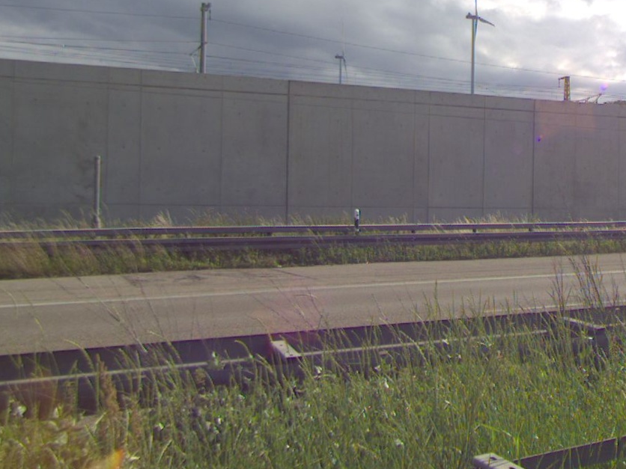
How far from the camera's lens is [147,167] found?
941 inches

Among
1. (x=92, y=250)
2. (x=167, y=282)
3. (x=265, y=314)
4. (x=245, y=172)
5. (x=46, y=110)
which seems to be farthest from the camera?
(x=245, y=172)

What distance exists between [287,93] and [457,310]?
16819 millimetres

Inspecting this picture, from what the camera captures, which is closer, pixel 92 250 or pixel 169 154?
pixel 92 250

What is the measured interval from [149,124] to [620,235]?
15.2m

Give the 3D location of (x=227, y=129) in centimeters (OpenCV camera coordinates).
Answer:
(-263, -325, 2454)

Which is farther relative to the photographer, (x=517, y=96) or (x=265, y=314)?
(x=517, y=96)

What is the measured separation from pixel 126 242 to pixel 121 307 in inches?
301

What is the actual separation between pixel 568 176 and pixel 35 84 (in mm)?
19310

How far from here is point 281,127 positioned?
25119 mm

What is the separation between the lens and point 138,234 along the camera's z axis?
18.1 m

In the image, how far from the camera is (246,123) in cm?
2480

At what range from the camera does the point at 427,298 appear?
429 inches

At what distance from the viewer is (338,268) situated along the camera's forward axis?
15986mm

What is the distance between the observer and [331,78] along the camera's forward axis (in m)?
25.5

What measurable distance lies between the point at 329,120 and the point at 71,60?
7.92 meters

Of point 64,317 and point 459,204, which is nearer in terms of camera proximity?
point 64,317

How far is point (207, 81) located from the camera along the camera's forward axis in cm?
2427

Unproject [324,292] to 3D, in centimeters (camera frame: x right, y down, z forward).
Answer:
(21, 86, 1153)

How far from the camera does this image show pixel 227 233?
18.7 metres

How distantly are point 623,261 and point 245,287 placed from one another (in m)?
9.21

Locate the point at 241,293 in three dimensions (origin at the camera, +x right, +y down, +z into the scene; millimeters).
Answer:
(-1031, 863, 11812)

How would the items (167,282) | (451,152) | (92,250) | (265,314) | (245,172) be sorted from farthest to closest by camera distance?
(451,152) > (245,172) > (92,250) > (167,282) > (265,314)
